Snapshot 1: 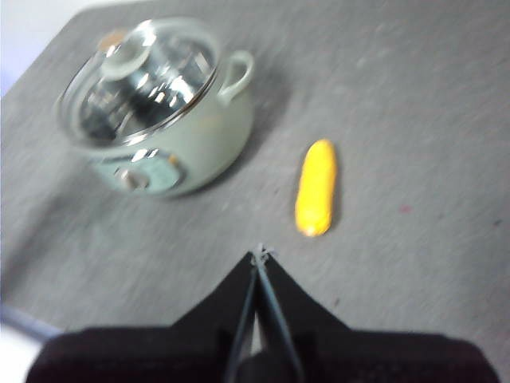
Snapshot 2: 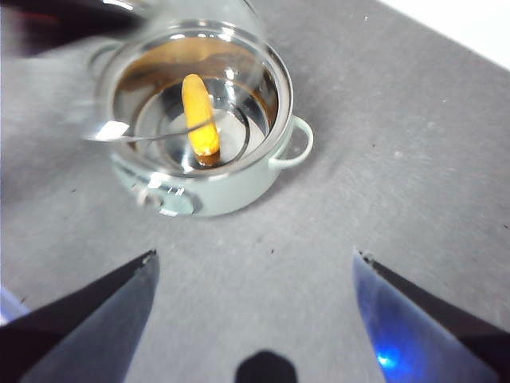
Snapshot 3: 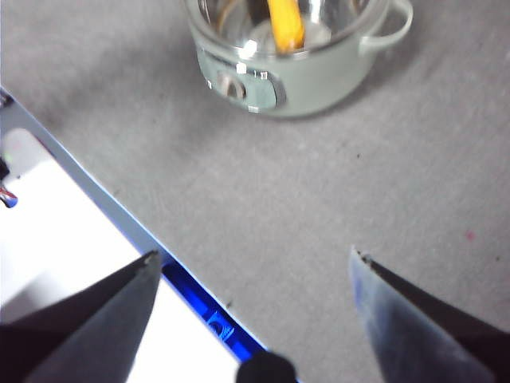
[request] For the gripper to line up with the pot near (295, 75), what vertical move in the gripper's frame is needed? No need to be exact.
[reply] 47 mm up
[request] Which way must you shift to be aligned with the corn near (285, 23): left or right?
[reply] right
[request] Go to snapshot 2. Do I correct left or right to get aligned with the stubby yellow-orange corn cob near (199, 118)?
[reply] left
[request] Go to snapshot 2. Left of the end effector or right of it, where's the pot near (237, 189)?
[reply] left
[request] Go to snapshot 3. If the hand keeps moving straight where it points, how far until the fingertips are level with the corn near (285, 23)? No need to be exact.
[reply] ~369 mm
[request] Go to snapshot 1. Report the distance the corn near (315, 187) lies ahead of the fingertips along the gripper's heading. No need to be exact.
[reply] ~277 mm
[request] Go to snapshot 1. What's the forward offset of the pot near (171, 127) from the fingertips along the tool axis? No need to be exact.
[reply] ~292 mm
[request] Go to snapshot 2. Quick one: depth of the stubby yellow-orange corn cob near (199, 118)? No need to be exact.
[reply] ~458 mm
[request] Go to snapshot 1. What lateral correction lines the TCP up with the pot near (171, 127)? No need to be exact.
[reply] 101 mm left
